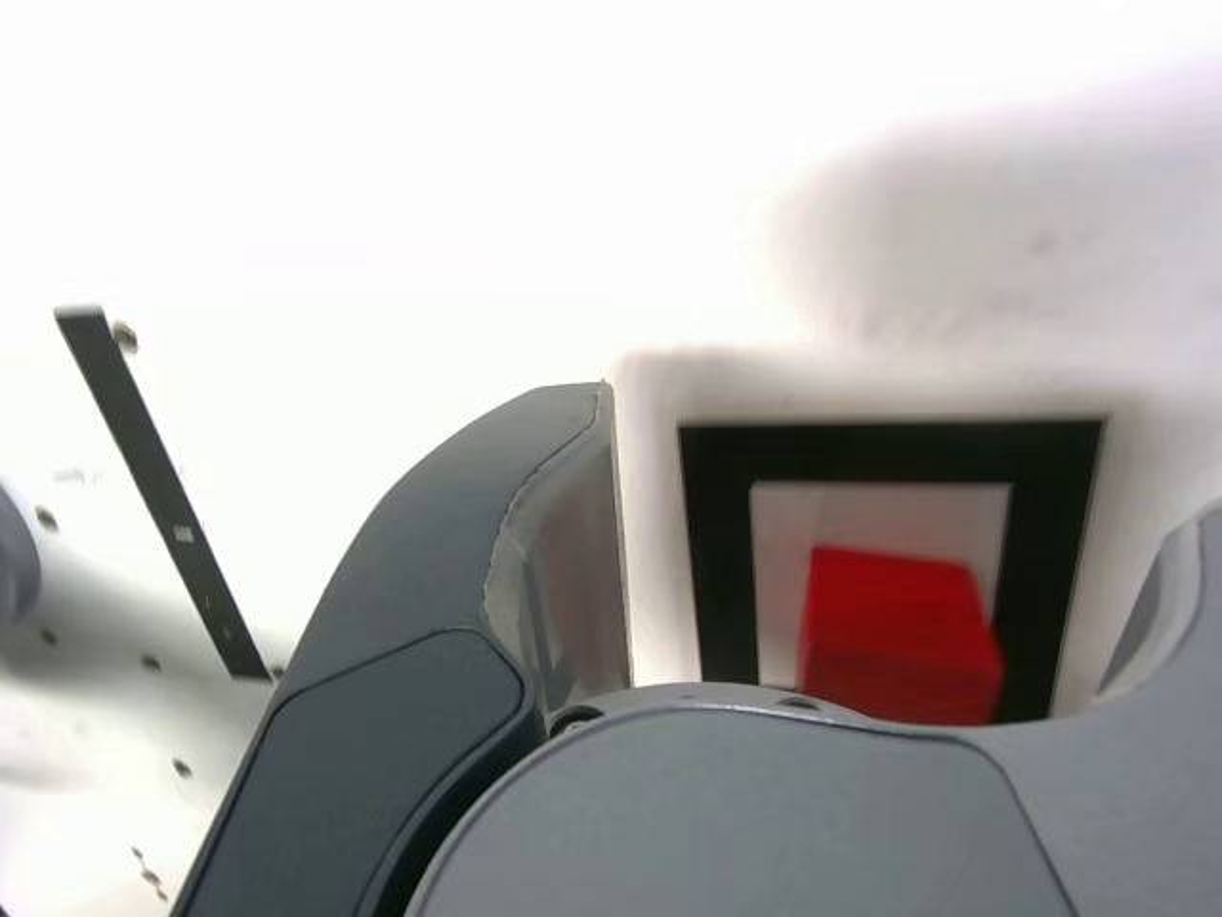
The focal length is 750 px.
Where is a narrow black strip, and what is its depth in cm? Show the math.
Position in the image: (163, 493)
Endpoints: (76, 308), (257, 678)
Size in the image = √((257 - 76)² + (678 - 308)²) = 412 px
Actual size ≈ 14.8 cm
Depth = focal length × actual size / size in the image = 750 × 14.8 / 412 = 26.9 cm
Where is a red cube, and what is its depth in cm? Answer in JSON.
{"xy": [898, 633], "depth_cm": 17.0}
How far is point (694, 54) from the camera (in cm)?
15.2
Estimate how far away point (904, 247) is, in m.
0.159
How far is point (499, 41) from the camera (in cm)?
16.0
